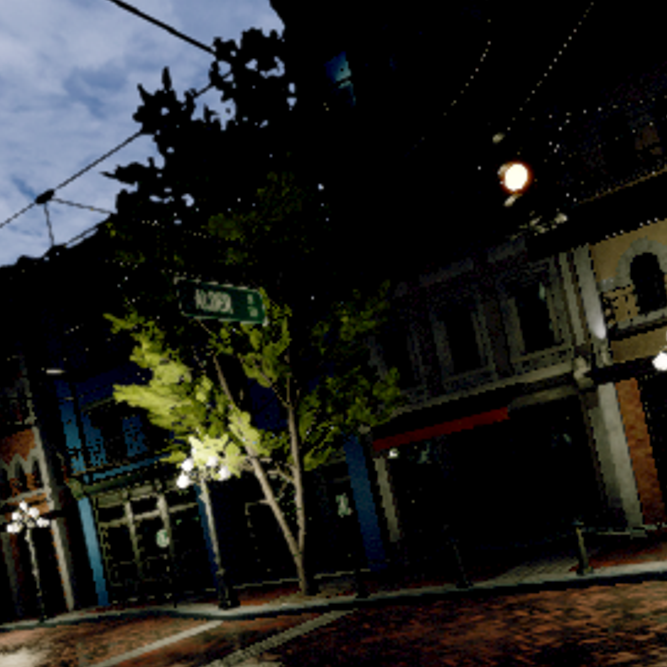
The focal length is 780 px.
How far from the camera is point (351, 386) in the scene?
50.5 feet

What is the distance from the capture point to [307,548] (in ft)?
53.0

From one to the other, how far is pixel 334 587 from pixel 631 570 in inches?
262

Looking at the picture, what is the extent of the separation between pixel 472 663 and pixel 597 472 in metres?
9.02

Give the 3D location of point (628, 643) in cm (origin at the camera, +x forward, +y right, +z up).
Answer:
(823, 309, -331)

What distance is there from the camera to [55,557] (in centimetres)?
2553

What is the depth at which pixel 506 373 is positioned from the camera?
17.8 m

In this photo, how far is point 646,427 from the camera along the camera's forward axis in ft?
53.1

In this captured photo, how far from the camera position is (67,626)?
2025 cm

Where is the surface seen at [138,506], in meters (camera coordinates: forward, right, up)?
(23.03, -6.00, -5.37)

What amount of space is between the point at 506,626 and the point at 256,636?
15.3 ft

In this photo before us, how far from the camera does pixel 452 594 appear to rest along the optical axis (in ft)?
42.7

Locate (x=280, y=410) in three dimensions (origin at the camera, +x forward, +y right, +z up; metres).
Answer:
(20.74, -1.44, -2.18)

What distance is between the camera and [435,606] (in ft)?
41.5

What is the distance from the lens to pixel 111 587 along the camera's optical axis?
916 inches
